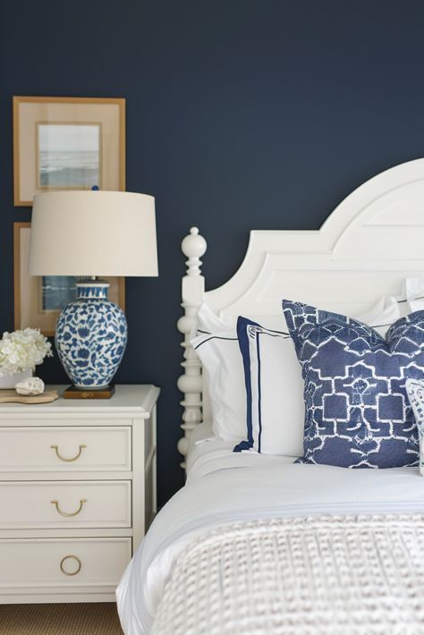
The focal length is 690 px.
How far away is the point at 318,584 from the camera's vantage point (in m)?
1.15

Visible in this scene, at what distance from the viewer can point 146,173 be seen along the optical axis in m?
2.78

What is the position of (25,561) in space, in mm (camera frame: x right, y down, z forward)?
(-616, 806, 2291)

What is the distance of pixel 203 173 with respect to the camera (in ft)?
9.11

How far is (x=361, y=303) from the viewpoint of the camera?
267 cm

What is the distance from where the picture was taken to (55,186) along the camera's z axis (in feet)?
9.06

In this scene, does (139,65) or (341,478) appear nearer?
(341,478)

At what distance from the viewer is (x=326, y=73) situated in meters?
2.76

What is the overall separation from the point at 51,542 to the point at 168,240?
1.22 metres

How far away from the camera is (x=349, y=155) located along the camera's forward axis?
109 inches

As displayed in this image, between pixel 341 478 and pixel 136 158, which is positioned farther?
pixel 136 158

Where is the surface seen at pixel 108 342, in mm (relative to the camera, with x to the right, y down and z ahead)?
(-361, 86, 2424)

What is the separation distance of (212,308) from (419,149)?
1.05 m

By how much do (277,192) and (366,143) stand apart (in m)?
0.40

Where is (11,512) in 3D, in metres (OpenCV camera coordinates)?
(-0.66, 0.64, 2.28)

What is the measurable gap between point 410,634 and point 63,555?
1528mm

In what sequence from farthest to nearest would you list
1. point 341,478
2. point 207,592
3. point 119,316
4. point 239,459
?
point 119,316, point 239,459, point 341,478, point 207,592

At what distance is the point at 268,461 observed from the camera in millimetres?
2023

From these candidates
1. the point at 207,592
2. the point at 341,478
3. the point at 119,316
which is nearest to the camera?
the point at 207,592

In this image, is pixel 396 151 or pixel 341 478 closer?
pixel 341 478

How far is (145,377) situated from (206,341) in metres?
0.48

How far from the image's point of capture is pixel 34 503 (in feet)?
7.49

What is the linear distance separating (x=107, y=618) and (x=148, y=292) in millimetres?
1218
